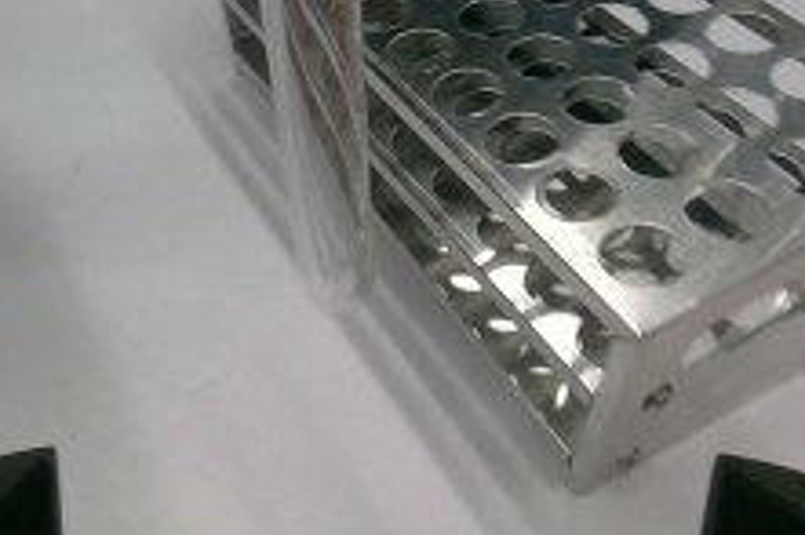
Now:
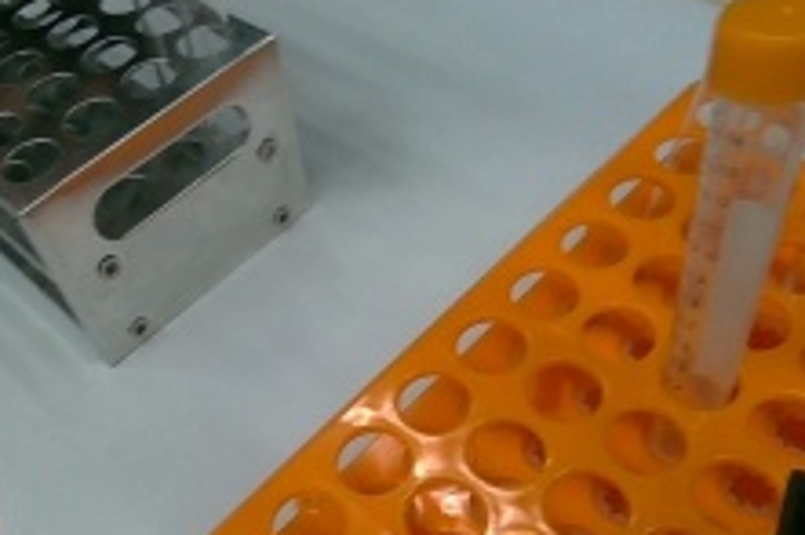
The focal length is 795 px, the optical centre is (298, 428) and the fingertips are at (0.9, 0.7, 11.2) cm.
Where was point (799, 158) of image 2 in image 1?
out of view
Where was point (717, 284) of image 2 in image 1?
out of view
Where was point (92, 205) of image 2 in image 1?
[701, 332]
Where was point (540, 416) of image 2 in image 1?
out of view
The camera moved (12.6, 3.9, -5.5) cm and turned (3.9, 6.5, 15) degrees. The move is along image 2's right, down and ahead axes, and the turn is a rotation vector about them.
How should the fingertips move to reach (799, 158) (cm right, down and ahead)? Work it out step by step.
Same point in image 1: out of view, so can't triangulate
Depth ≈ 14.2 cm
Right of the camera ≈ 9.1 cm
Down from the camera ≈ -4.9 cm
From the fingertips = (right, down, depth) - fingertips = (9.1, -4.9, 14.2) - (0.9, 0.7, 11.2) = (8.2, -5.6, 3.0) cm
Between the fingers? no
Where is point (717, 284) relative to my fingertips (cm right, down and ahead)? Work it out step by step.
Same point in image 1: out of view, so can't triangulate
Depth ≈ 16.3 cm
Right of the camera = (x - centre x) * depth / focal length = (717 - 298) * 16.3 / 795 = 8.6 cm
Down from the camera = (y - centre y) * depth / focal length = (284 - 428) * 16.3 / 795 = -3.0 cm
From the fingertips = (right, down, depth) - fingertips = (8.6, -3.0, 16.3) - (0.9, 0.7, 11.2) = (7.7, -3.7, 5.1) cm
Between the fingers? no
